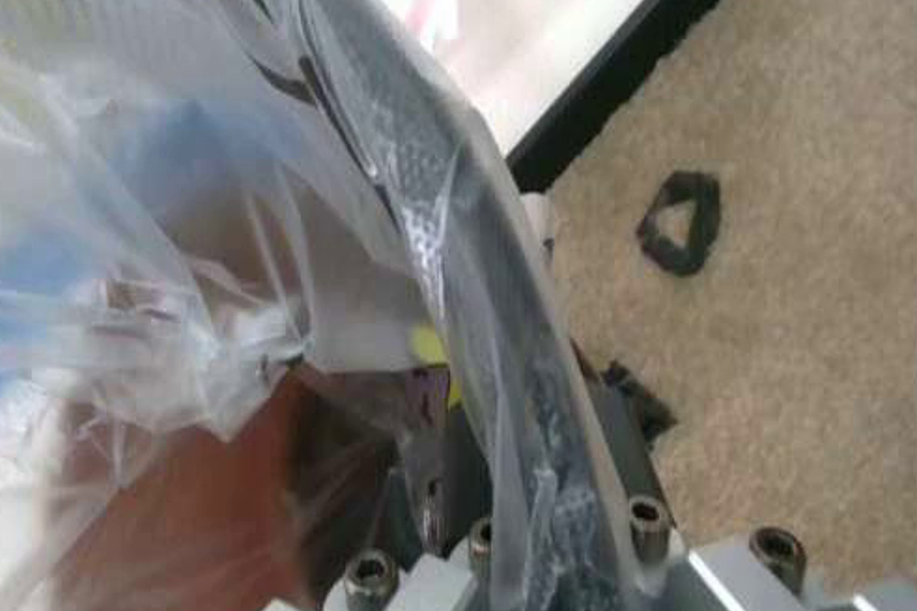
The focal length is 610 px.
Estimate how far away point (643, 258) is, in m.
0.474
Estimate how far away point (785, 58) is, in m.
0.453
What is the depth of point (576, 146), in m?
0.526
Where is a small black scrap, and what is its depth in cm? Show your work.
Location: (682, 185)
Opposite edges: (651, 205), (716, 235)
Size in pixels = √((716 - 651)² + (235 - 205)²) = 72 px
Physical size ≈ 5.3 cm
Depth = focal length · physical size / size in pixels = 610 · 5.3 / 72 = 44.9 cm
